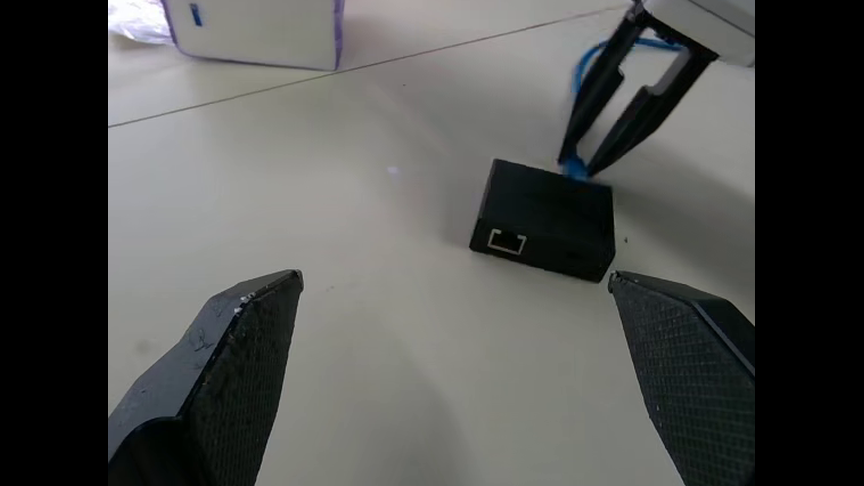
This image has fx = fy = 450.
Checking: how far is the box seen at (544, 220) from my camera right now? 0.18 m
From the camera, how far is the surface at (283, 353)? 0.09 m
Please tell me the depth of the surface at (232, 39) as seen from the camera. 0.24 m
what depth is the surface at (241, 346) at 0.07 m
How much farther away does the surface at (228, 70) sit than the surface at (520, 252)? 0.05 m
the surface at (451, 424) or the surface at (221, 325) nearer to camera the surface at (221, 325)
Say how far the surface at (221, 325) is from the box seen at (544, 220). 0.14 m
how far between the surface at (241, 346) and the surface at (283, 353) 0.02 m
